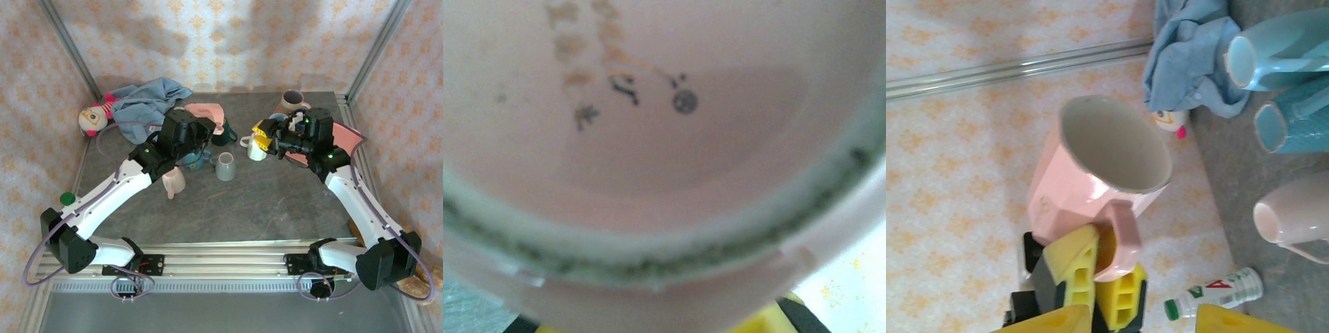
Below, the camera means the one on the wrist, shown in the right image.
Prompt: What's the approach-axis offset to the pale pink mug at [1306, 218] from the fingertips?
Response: 25.4 centimeters

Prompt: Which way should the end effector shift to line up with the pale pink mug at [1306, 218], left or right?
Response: right

